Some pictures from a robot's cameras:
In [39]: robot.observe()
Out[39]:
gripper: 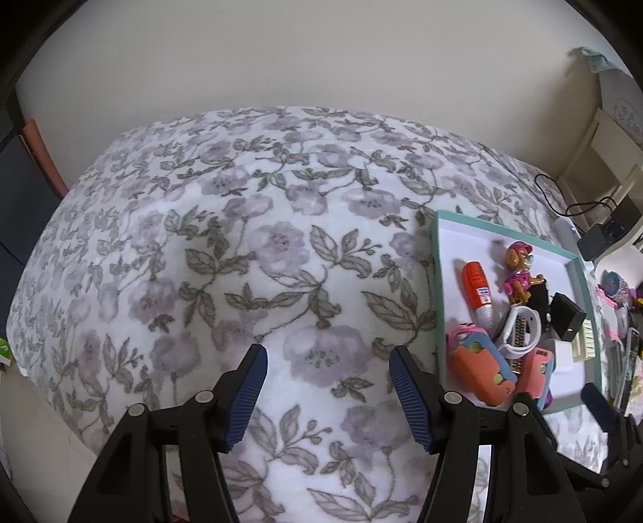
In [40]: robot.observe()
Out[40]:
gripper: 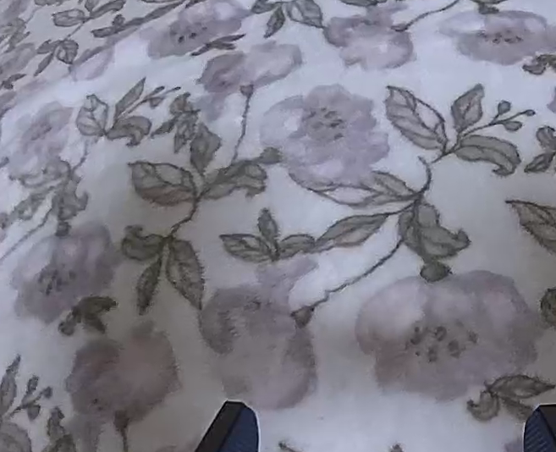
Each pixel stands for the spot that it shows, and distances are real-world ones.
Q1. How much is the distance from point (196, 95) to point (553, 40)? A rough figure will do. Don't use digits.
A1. two hundred twenty-three millimetres

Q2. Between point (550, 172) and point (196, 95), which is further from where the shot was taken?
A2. point (196, 95)

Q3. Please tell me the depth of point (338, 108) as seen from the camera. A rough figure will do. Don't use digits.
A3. two hundred eighty-two millimetres

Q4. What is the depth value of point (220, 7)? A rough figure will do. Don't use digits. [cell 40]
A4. three hundred fifty-six millimetres

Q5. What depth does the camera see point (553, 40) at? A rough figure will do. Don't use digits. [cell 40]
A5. two hundred seventy-three millimetres

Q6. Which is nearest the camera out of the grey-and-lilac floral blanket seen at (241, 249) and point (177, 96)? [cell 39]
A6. the grey-and-lilac floral blanket seen at (241, 249)

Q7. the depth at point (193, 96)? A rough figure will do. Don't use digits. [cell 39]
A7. four hundred twenty-five millimetres

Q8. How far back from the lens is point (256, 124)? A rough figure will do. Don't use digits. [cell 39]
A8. four hundred one millimetres

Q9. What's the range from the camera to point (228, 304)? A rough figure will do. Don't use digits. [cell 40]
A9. two hundred thirty-seven millimetres

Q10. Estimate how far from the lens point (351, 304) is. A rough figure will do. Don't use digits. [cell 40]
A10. two hundred twenty-two millimetres

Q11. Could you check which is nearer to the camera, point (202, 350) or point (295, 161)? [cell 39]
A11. point (202, 350)

